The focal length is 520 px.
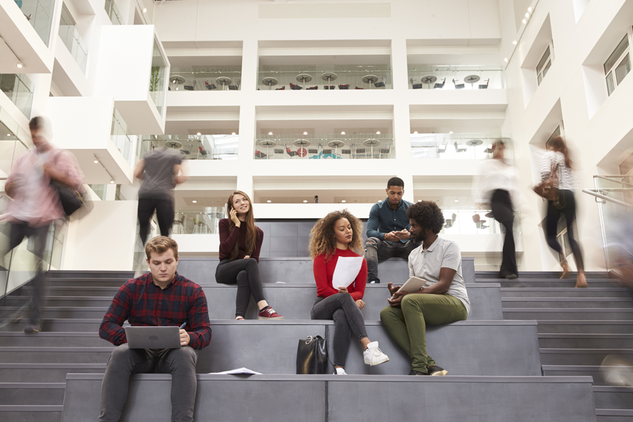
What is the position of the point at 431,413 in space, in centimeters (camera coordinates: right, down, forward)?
(59, 103, 265)

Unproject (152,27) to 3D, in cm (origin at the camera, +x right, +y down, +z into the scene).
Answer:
(-353, -395, 1123)

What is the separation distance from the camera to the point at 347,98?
52.2 feet

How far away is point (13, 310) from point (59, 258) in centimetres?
227

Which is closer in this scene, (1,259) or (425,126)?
(1,259)

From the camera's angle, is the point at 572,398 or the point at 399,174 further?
the point at 399,174

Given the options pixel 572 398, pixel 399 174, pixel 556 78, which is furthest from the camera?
pixel 399 174

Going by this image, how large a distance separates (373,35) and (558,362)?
14.4 m

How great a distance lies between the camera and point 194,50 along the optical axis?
16.9 meters

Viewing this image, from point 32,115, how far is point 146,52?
3.42 metres

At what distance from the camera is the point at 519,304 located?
428 centimetres

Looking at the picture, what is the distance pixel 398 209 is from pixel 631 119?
4829mm

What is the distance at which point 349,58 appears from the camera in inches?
667

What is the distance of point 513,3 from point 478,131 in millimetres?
3882

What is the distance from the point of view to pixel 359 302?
11.9ft

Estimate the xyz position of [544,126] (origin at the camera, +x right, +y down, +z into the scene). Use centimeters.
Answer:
(530, -195, 1209)

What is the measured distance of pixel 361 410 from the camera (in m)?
2.67

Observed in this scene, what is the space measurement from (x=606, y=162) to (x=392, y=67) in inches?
345

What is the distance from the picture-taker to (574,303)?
427 centimetres

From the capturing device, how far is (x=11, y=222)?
4.08 metres

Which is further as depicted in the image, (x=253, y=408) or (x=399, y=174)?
(x=399, y=174)

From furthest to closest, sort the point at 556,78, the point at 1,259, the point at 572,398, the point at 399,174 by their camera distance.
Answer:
the point at 399,174 → the point at 556,78 → the point at 1,259 → the point at 572,398

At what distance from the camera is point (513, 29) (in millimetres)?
14742
